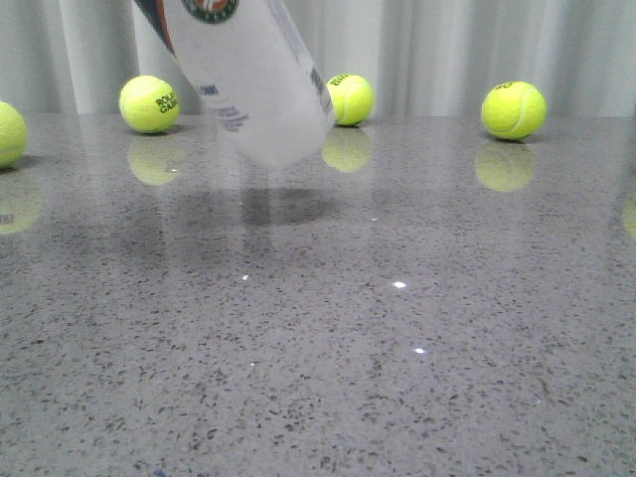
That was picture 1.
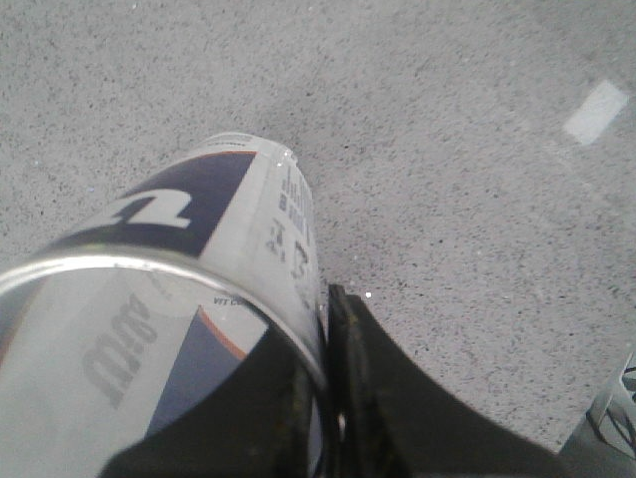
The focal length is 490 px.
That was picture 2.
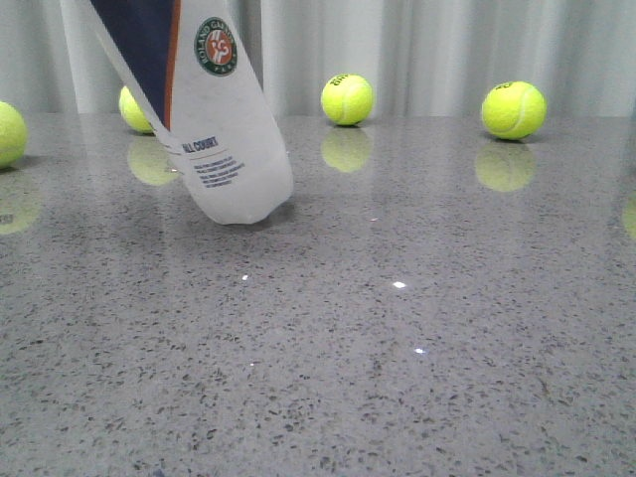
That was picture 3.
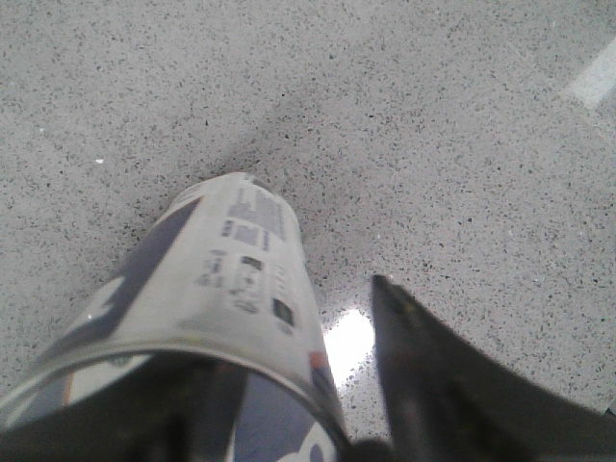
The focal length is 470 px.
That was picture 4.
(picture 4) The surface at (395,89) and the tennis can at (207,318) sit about 26.1 centimeters from each other.
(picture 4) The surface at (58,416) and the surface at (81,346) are 2.9 centimeters apart.
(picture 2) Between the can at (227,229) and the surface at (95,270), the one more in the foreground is the can at (227,229).
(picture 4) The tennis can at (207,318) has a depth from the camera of 10.4 centimeters.
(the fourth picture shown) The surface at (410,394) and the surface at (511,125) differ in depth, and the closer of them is the surface at (410,394).
